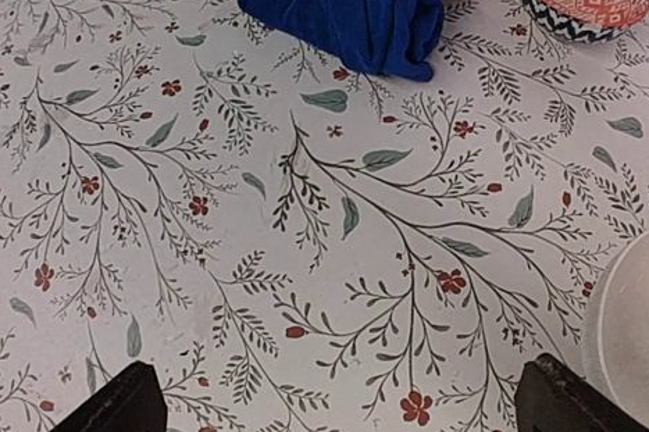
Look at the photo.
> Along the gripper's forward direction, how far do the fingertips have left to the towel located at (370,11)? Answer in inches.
Looks like 9.8in.
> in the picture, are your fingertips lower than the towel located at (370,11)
Yes.
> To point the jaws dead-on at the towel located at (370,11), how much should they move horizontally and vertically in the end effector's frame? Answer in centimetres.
It's 2.3cm to the right and 3.9cm up in the gripper's frame.
